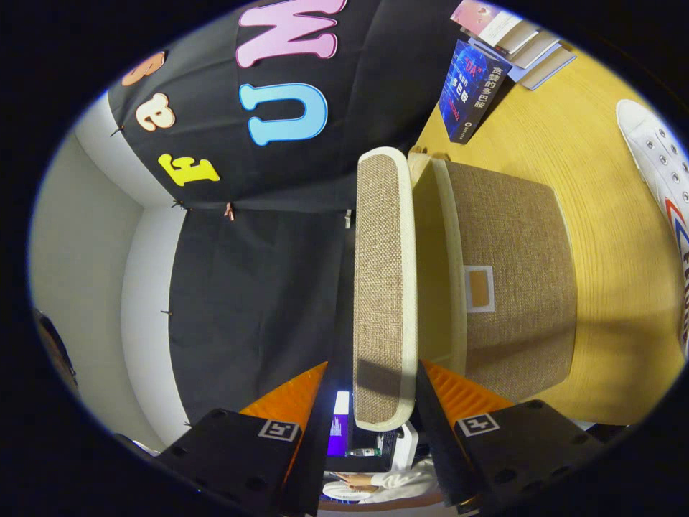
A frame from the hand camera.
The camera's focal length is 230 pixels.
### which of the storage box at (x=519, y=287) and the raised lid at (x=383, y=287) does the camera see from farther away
storage box

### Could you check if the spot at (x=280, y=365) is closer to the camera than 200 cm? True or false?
true

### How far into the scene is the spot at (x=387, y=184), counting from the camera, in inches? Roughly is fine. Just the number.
5

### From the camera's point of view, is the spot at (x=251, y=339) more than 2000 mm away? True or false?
false

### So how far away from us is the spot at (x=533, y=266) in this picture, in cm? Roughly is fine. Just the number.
16

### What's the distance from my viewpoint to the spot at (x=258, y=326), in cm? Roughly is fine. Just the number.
115

